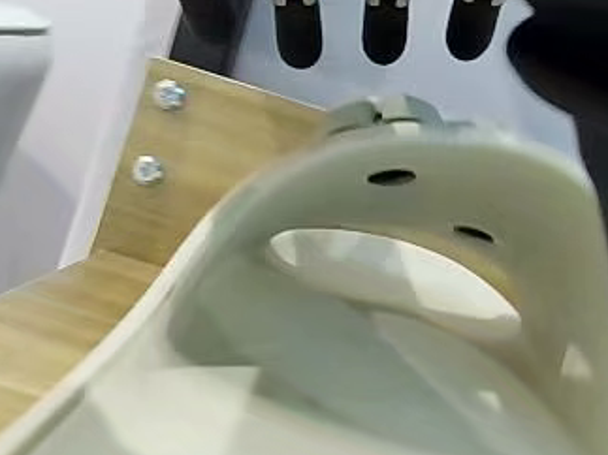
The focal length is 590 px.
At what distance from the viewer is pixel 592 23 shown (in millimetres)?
58

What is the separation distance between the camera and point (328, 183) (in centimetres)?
16.3

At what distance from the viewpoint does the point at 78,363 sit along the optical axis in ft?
0.46

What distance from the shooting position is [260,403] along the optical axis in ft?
0.48

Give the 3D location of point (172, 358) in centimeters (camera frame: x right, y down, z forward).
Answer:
(-3.2, 3.1, 14.9)

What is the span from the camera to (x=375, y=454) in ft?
0.46

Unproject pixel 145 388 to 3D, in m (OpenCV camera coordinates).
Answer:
(-0.034, 0.035, 0.134)

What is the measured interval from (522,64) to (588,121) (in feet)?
0.03

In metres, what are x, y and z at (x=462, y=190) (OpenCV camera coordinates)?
(0.044, -0.010, 0.159)

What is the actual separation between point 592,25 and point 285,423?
11.1 centimetres

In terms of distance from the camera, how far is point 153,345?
15.0 centimetres

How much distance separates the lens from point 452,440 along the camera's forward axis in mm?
155

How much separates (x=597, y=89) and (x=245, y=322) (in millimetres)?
135

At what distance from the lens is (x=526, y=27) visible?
0.07 meters

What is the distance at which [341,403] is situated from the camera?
6.14 inches
